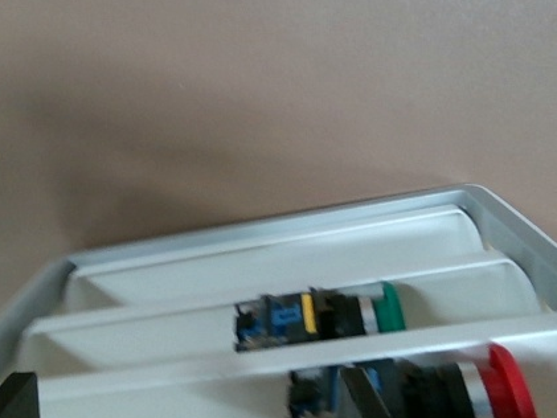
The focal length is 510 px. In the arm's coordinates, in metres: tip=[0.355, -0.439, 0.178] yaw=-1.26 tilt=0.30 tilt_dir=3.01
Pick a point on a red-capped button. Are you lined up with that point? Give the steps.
Red-capped button: pixel (455, 400)
Spot straight below the gripper: (241, 187)
Gap right in the image ~ 0.084 m
Gap up in the image ~ -0.004 m
Image right, in the arm's axes = (cos(yaw), sin(yaw)) = (cos(-1.26), sin(-1.26)) = (0.306, -0.952)
Image up, in the arm's axes = (-sin(yaw), cos(yaw)) = (0.952, 0.306)
Move = gap right * image right + gap up * image up = 0.084 * (0.306, -0.952) + (-0.004) * (0.952, 0.306) = (0.022, -0.081) m
Target = tip + move = (0.355, -0.439) + (0.022, -0.081) = (0.377, -0.520) m
Distance to move = sqrt(0.022**2 + (-0.081)**2) = 0.084 m
Lined up (within 0.02 m)? 0.084 >= 0.02, so no
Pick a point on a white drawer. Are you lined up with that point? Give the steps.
White drawer: pixel (192, 394)
Spot straight below the gripper: (241, 187)
Gap right in the image ~ -0.004 m
Gap up in the image ~ -0.022 m
Image right, in the arm's axes = (cos(yaw), sin(yaw)) = (cos(-1.26), sin(-1.26)) = (0.306, -0.952)
Image up, in the arm's axes = (-sin(yaw), cos(yaw)) = (0.952, 0.306)
Move = gap right * image right + gap up * image up = -0.004 * (0.306, -0.952) + (-0.022) * (0.952, 0.306) = (-0.022, -0.003) m
Target = tip + move = (0.355, -0.439) + (-0.022, -0.003) = (0.333, -0.442) m
Distance to move = sqrt((-0.022)**2 + (-0.003)**2) = 0.022 m
Lined up (within 0.02 m)? 0.022 >= 0.02, so no
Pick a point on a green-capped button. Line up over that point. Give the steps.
Green-capped button: pixel (324, 318)
Spot straight below the gripper: (241, 187)
Gap right in the image ~ 0.047 m
Gap up in the image ~ -0.018 m
Image right, in the arm's axes = (cos(yaw), sin(yaw)) = (cos(-1.26), sin(-1.26)) = (0.306, -0.952)
Image up, in the arm's axes = (-sin(yaw), cos(yaw)) = (0.952, 0.306)
Move = gap right * image right + gap up * image up = 0.047 * (0.306, -0.952) + (-0.018) * (0.952, 0.306) = (-0.003, -0.050) m
Target = tip + move = (0.355, -0.439) + (-0.003, -0.050) = (0.352, -0.489) m
Distance to move = sqrt((-0.003)**2 + (-0.050)**2) = 0.050 m
Lined up to begin with (within 0.02 m)? 0.050 >= 0.02, so no
